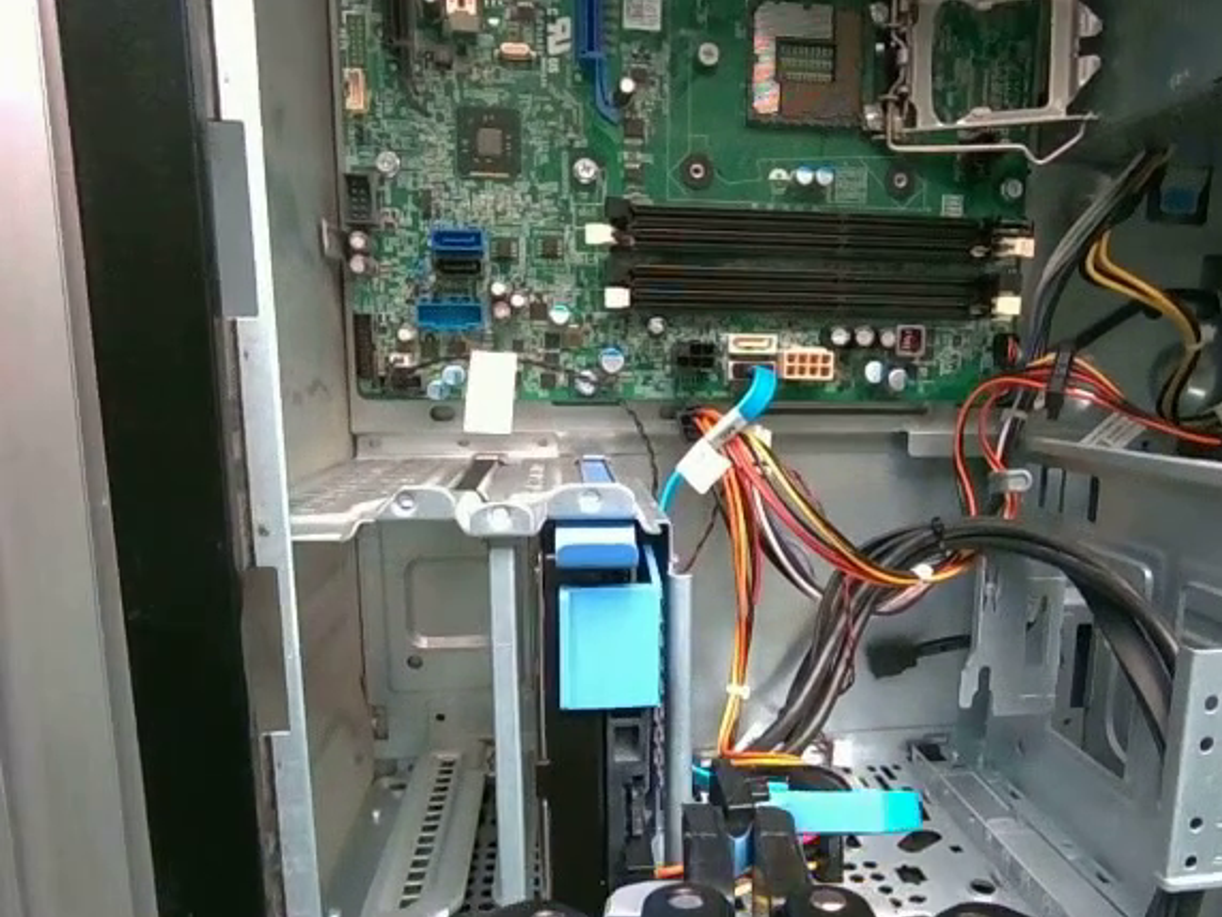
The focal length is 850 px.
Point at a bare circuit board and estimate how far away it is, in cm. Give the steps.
Position in the image: (633, 191)
Opposite edges: (345, 196), (1022, 196)
Size in pixels = 1022 - 345 = 677 px
Physical size ≈ 24.0 cm
Distance from the camera = focal length * physical size / size in pixels = 850 * 24.0 / 677 = 30.1 cm
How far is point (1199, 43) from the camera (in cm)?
24.0
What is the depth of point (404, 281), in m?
0.288
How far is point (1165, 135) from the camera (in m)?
0.288
